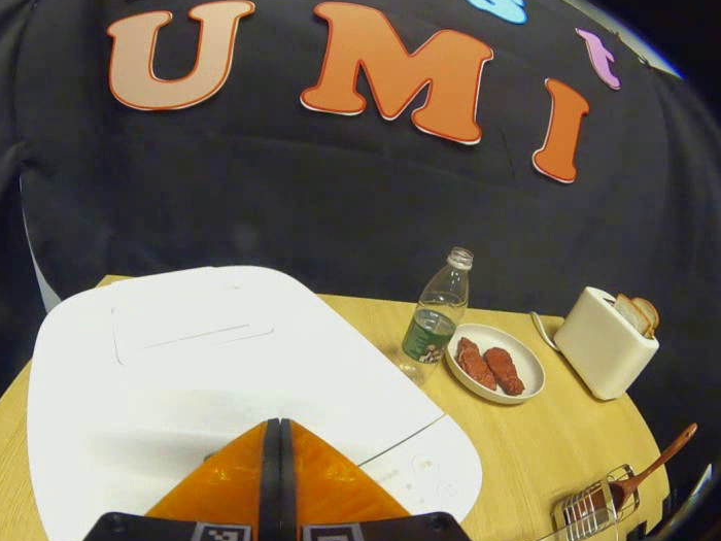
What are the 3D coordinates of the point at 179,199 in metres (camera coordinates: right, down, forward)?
(-0.362, -0.178, 0.595)

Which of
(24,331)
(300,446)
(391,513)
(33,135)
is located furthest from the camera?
(24,331)

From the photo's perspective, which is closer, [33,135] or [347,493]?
[347,493]

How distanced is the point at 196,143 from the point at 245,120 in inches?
4.40

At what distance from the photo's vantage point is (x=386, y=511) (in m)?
0.073

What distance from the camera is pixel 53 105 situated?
1.360ft

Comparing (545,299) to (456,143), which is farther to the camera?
(545,299)

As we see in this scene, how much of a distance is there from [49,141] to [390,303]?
906 mm

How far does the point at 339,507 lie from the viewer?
0.074 metres

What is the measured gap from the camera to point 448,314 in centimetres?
38.9

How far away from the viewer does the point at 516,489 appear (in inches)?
11.14

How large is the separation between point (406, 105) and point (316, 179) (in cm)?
24.6

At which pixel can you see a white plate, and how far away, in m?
(524, 352), 0.547 m

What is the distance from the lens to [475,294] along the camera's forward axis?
786 mm

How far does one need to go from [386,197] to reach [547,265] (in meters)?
0.479

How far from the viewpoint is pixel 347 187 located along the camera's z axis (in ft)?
2.050

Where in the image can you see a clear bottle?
[439, 315]

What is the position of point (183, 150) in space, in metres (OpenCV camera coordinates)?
(-0.328, -0.281, 0.544)

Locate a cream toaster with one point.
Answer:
(607, 344)

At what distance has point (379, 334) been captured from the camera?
0.554 metres
